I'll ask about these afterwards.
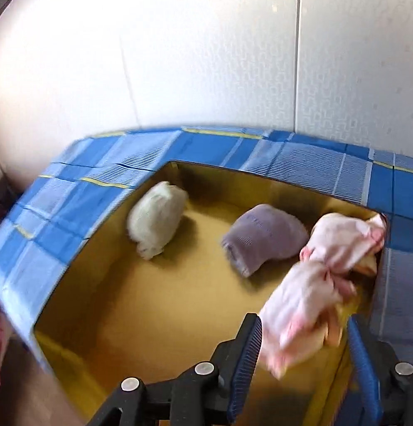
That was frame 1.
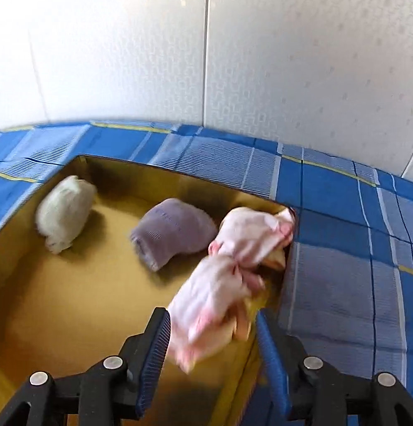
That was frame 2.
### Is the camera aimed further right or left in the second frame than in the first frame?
Right

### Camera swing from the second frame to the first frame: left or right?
Left

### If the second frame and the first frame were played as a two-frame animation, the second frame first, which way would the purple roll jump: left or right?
Right

